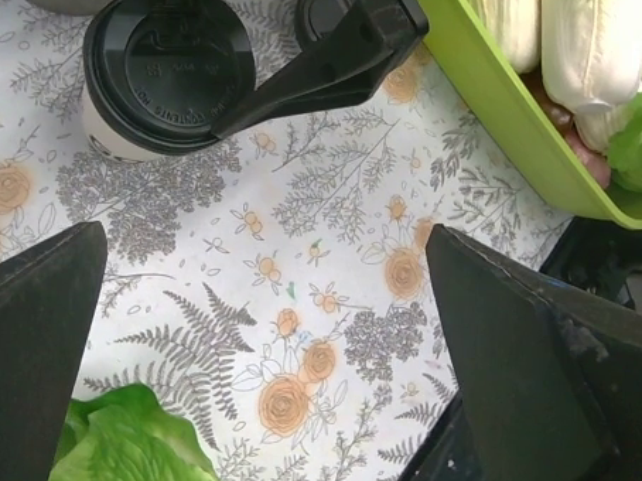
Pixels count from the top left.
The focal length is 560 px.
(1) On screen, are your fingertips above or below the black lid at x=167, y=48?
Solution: Below
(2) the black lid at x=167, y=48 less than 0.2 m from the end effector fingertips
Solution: Yes
